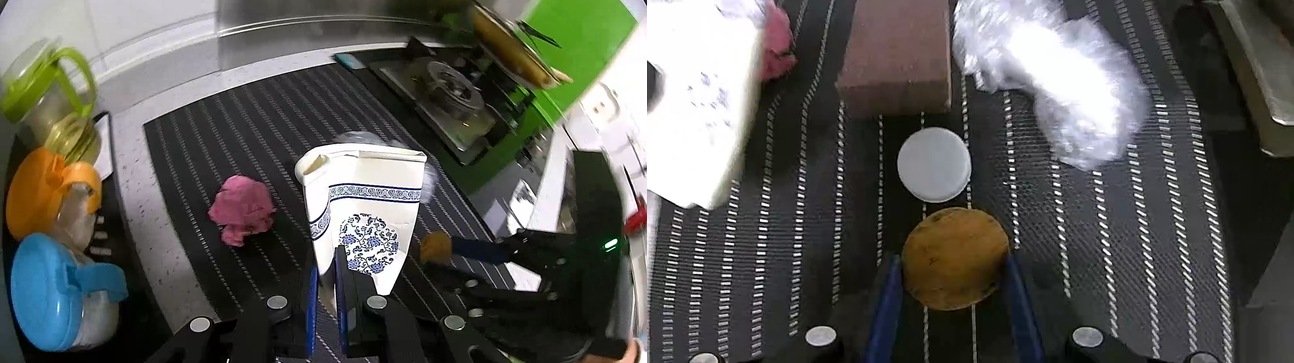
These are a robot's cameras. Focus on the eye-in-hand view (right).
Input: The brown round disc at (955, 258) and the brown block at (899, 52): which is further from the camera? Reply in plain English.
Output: The brown block is further away.
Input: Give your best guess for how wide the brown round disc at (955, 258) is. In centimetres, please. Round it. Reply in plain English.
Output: It measures about 3 centimetres.
